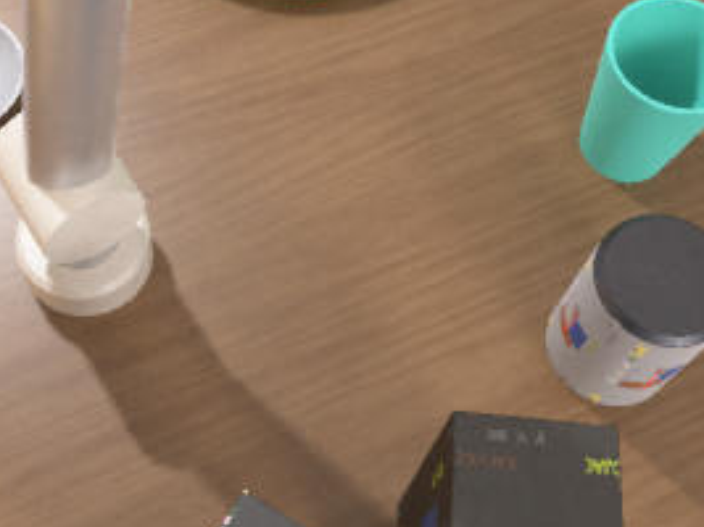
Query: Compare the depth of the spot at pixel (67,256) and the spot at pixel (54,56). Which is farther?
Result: spot at pixel (67,256)
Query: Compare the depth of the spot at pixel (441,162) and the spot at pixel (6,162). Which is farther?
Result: spot at pixel (441,162)
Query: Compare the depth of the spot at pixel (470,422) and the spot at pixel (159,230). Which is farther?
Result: spot at pixel (159,230)
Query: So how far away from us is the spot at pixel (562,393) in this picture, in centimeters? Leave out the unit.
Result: 68.3
